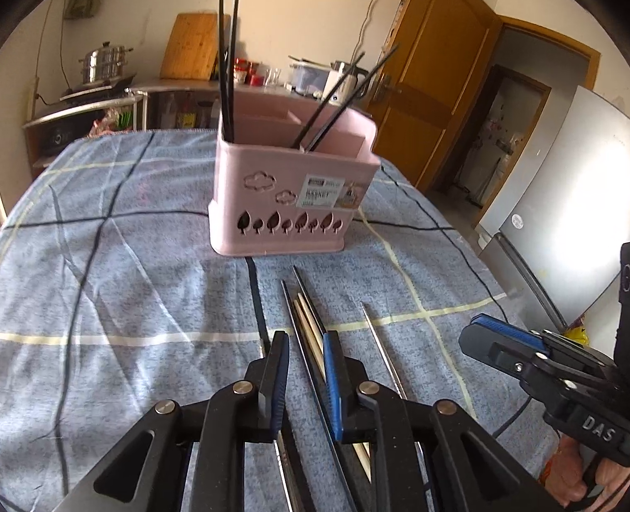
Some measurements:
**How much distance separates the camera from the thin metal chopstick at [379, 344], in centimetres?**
20.9 centimeters

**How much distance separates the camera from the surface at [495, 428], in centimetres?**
16.3 centimeters

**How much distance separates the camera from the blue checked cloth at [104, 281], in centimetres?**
16.5 centimeters

